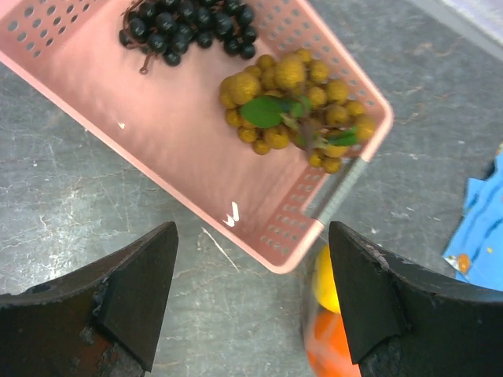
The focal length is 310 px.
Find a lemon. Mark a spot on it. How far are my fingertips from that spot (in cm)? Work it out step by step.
Where the fingertips would meet: pixel (251, 227), depth: about 14.9 cm
Lemon: pixel (324, 282), depth: about 34.0 cm
Ahead = object depth - fingertip depth = 34.0 - 14.9 = 19.1 cm
Right of the fingertips: about 7.8 cm
Down from the fingertips: about 8.6 cm
Straight-line distance = sqrt(ahead^2 + right^2 + down^2) = sqrt(19.1^2 + 7.8^2 + 8.6^2) = 22.4 cm
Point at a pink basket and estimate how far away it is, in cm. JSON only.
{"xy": [159, 118], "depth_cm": 31.0}
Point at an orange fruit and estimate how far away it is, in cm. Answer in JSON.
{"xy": [327, 349], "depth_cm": 33.2}
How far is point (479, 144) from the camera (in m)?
0.506
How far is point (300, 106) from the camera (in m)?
0.249
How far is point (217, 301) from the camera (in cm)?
34.5
